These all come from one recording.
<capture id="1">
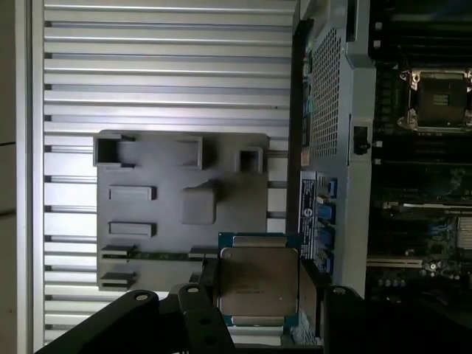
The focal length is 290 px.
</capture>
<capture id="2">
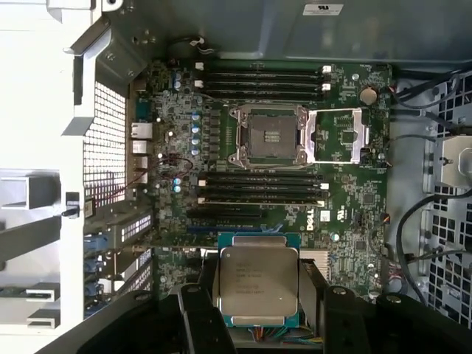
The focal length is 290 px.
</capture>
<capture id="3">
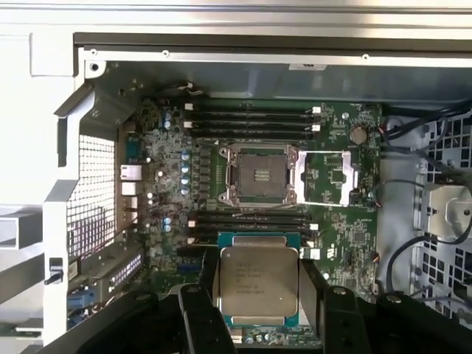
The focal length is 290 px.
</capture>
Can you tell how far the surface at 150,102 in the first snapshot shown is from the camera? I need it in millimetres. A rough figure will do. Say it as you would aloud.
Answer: Three hundred seventy-three millimetres
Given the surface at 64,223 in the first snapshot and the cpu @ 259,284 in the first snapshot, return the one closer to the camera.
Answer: The cpu @ 259,284 in the first snapshot
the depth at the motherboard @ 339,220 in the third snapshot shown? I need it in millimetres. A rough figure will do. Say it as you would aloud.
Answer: Three hundred fifty-seven millimetres
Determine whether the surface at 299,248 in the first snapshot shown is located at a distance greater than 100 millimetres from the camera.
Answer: Yes
